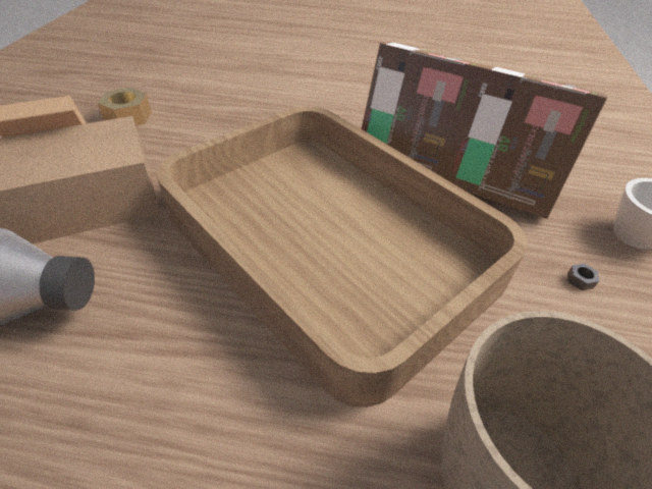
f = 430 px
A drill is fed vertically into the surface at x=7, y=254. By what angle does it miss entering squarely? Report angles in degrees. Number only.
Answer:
26
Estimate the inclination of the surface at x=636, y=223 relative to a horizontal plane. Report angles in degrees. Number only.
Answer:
78
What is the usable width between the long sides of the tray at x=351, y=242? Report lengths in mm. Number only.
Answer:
141
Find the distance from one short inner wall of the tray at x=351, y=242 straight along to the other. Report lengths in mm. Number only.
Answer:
207
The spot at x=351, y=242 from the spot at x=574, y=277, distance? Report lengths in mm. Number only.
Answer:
149
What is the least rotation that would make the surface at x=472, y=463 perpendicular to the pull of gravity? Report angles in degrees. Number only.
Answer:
86
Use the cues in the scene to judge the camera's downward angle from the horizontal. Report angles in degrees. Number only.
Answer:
46
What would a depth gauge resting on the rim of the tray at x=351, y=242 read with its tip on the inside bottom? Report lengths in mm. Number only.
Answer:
30
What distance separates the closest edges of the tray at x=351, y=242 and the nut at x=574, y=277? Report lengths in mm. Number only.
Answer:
41
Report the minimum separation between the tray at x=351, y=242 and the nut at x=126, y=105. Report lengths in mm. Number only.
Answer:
117
